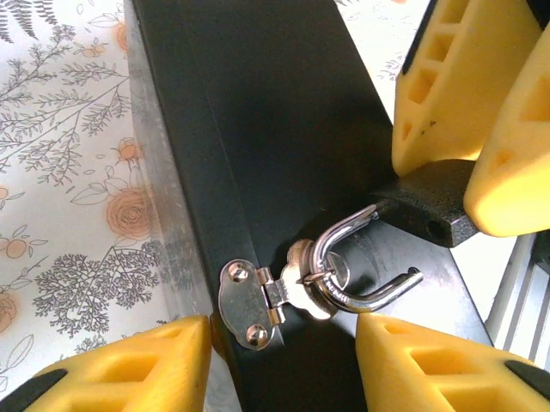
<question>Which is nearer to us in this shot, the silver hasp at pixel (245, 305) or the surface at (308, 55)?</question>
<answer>silver hasp at pixel (245, 305)</answer>
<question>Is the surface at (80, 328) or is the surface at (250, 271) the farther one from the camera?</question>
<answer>surface at (80, 328)</answer>
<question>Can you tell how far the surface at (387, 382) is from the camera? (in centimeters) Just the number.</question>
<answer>6.9</answer>
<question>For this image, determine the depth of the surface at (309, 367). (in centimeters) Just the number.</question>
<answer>8.8</answer>
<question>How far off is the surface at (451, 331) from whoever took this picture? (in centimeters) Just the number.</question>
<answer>10.7</answer>
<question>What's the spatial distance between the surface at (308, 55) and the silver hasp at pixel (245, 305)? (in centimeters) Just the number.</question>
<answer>9.5</answer>
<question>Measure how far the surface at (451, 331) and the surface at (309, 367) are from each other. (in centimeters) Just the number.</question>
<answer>5.1</answer>
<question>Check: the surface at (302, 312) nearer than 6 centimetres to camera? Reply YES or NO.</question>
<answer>NO</answer>
